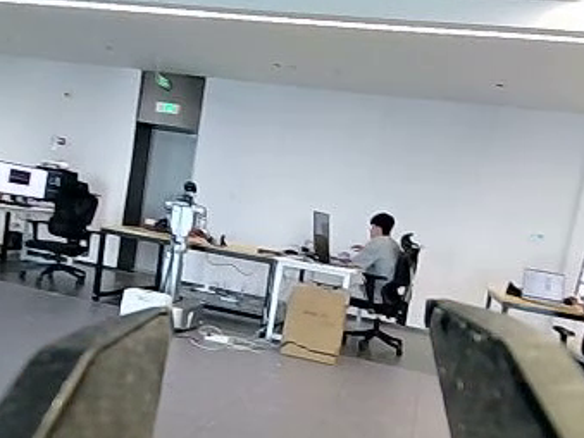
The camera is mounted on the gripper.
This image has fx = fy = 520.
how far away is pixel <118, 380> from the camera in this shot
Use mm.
77 millimetres.
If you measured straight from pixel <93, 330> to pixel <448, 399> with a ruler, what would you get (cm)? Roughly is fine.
6 centimetres.
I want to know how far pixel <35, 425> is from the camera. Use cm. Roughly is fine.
6 centimetres.
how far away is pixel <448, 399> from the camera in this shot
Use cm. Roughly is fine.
9 centimetres.
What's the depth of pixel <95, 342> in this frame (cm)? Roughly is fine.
7 centimetres.
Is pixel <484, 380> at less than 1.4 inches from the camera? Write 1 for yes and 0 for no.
0
